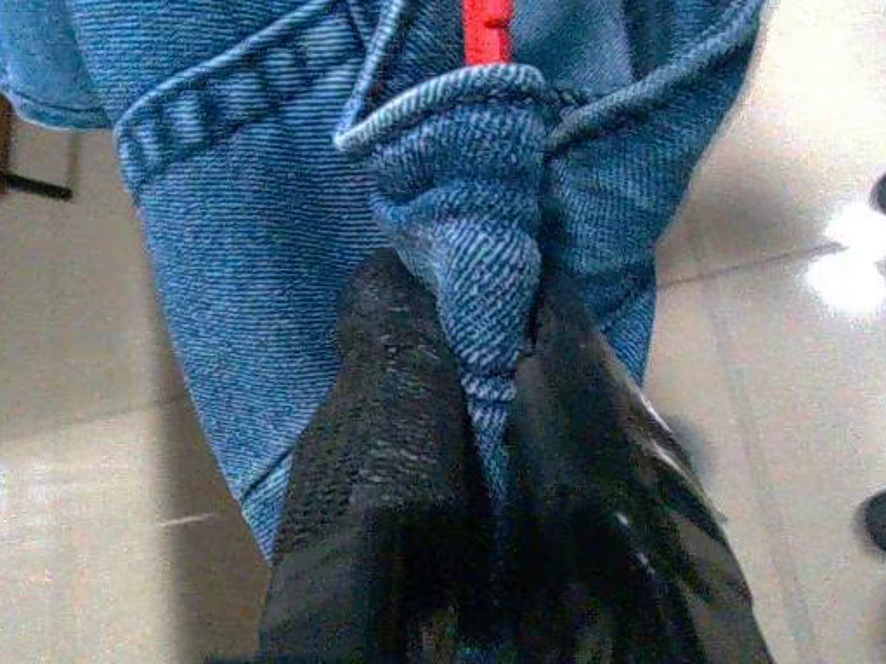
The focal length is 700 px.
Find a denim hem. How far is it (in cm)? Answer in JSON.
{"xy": [241, 87], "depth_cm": 11.0}
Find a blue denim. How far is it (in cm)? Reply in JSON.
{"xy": [234, 0], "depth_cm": 11.1}
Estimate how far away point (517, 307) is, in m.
0.07
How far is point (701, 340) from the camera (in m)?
0.72
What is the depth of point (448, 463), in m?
0.06
